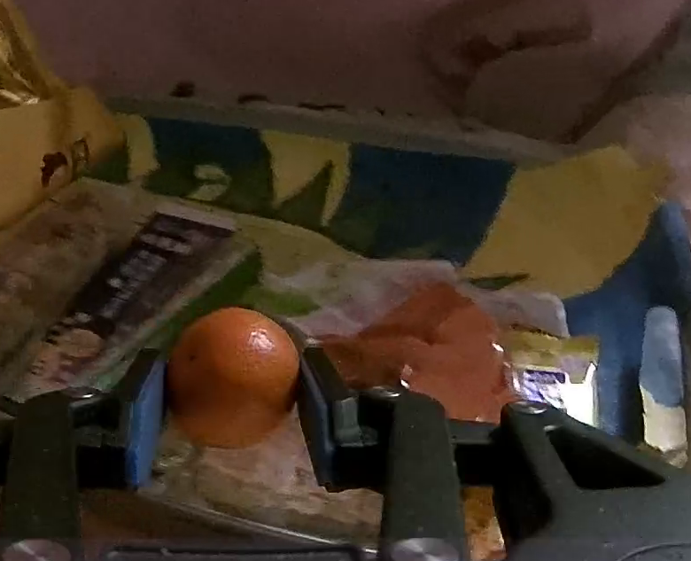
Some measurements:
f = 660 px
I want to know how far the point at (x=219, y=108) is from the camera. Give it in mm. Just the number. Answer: 392
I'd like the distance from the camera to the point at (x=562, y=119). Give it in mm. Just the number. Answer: 539
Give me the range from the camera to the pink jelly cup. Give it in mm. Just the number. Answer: pink jelly cup not visible
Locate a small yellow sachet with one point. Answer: (x=553, y=376)
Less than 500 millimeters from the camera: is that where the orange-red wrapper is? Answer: yes
